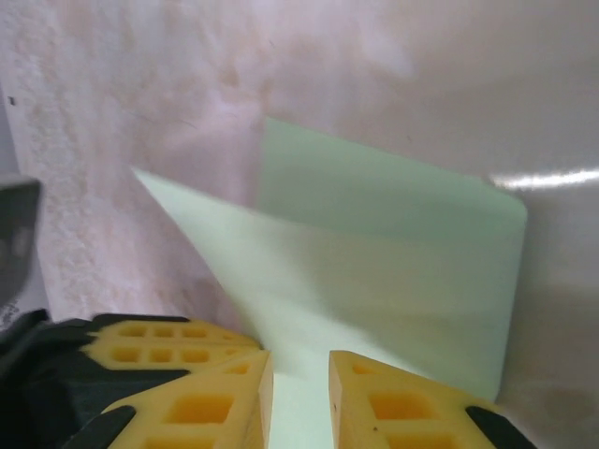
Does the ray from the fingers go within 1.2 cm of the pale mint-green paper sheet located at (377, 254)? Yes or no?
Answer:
No.
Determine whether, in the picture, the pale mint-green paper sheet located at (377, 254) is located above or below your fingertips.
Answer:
Above.
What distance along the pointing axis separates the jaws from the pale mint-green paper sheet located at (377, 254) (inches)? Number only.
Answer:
0.8
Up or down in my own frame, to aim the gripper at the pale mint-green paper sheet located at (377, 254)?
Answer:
up
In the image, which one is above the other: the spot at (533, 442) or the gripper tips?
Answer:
The gripper tips.
